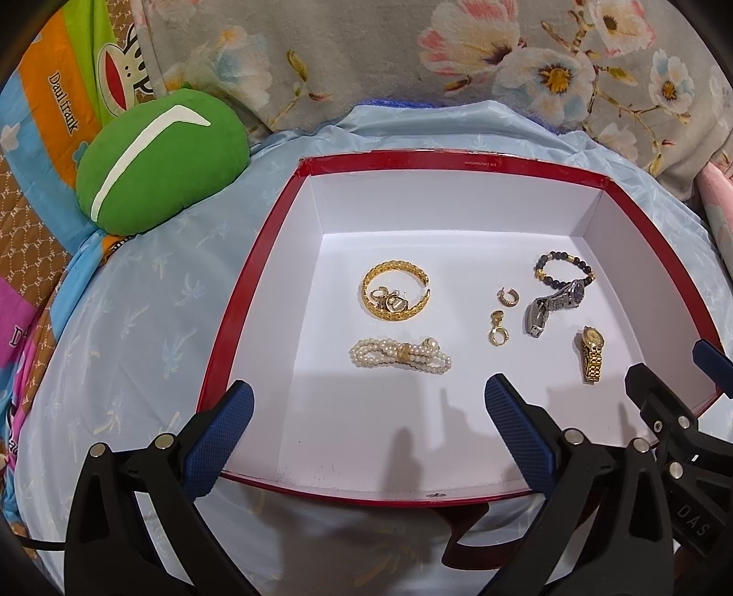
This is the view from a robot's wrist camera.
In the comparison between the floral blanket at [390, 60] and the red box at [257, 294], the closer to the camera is the red box.
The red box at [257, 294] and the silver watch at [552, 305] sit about 23 cm from each other.
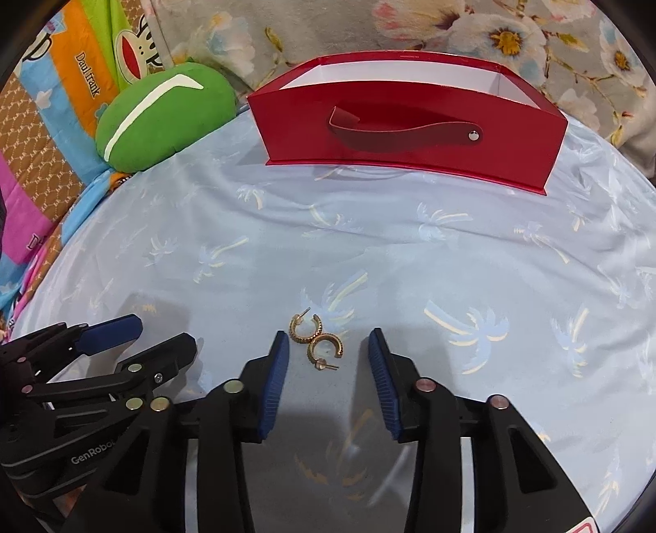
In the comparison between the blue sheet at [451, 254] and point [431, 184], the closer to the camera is the blue sheet at [451, 254].
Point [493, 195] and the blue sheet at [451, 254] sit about 10 cm from each other.
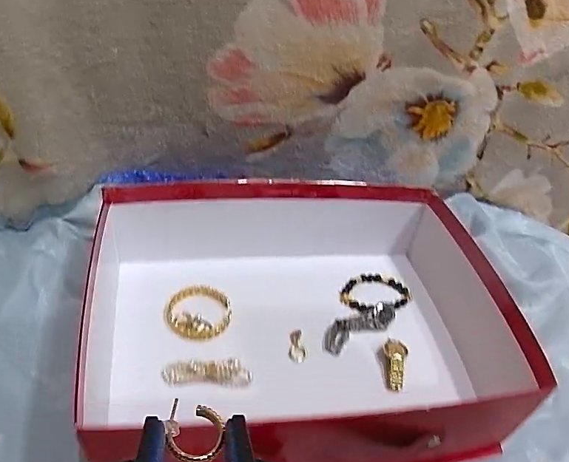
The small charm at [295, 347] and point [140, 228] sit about 18 cm from each other.
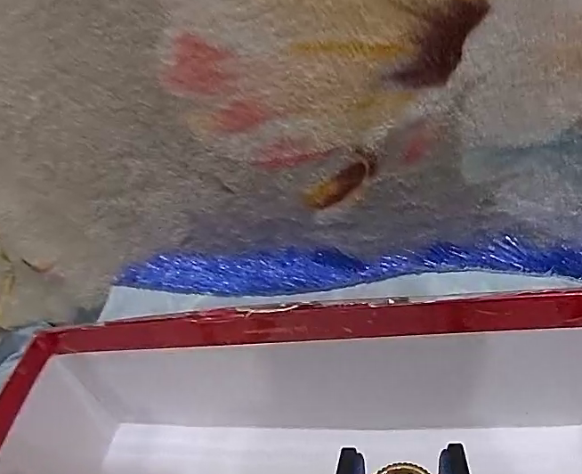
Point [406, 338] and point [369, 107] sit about 11 cm from each other.
